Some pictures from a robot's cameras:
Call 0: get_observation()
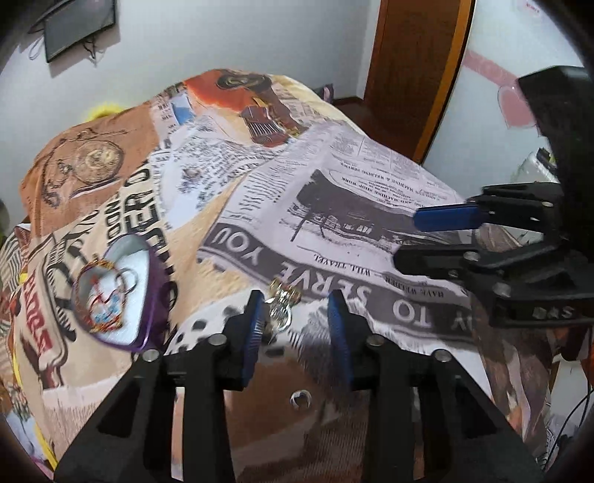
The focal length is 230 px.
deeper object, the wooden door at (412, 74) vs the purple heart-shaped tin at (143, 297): wooden door
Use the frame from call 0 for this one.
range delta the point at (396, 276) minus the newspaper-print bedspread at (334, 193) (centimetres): -7.4
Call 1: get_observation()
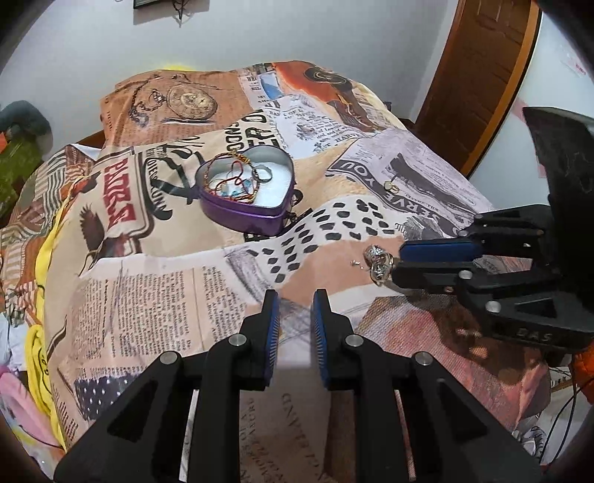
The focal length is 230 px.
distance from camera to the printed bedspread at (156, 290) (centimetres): 15.0
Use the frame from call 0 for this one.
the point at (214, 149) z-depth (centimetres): 26.2
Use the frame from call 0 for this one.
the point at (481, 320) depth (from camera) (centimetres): 11.1
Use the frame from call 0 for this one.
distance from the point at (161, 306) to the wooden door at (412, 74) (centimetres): 200.3
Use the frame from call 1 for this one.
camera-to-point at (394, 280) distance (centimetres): 13.5
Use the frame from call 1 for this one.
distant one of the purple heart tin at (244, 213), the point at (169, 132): point at (169, 132)
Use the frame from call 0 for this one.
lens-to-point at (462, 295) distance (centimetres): 12.5
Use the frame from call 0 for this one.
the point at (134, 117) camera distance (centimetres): 44.3
